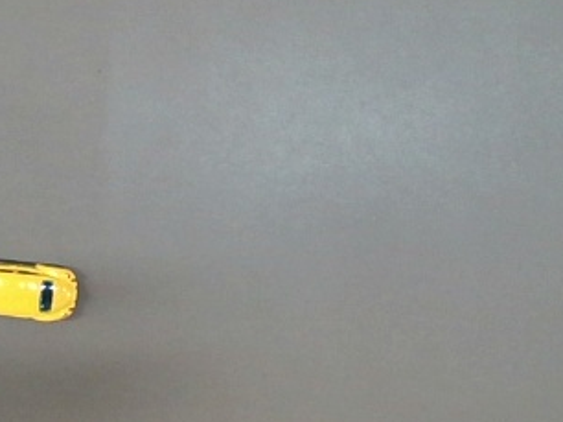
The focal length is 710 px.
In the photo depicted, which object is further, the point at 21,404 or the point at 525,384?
the point at 525,384

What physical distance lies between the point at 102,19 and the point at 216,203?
177 millimetres

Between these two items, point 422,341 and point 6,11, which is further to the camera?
point 422,341

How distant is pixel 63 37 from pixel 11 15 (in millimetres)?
46

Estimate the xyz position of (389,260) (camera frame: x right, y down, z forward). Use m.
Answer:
(0.089, 0.042, 0.610)

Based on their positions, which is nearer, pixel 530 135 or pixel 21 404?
pixel 21 404

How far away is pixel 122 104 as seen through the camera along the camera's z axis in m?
0.580

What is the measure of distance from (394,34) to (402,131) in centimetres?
8.0

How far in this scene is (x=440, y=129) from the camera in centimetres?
61.0

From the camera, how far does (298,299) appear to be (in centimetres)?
60.3

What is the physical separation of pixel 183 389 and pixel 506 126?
1.144ft

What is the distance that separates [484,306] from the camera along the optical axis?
0.620 m

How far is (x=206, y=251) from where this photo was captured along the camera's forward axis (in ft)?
1.945

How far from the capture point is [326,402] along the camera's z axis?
608 mm

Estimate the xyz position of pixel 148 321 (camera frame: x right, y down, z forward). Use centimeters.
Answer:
(-11.3, 9.3, 58.9)

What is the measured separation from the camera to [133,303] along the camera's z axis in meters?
0.588

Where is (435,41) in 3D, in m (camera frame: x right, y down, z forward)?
(0.124, -0.138, 0.607)

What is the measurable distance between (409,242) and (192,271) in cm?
18.3

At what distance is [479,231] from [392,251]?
0.074 m

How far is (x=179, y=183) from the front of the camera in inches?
23.15

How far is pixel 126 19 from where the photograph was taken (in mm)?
578
